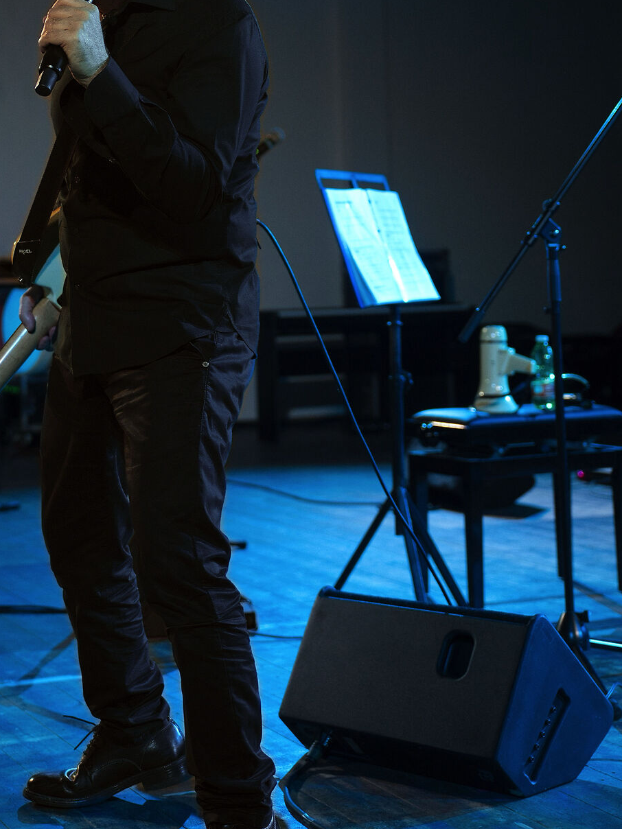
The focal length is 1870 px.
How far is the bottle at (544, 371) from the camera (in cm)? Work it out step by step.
Edges: (540, 334), (543, 407)
Actual size ≈ 20.2 cm
Size in pixels = √((543 − 540)² + (407 − 334)²) = 73 px
Depth = focal length × actual size ÷ size in pixels = 1870 × 20.2 ÷ 73 = 517.5 cm
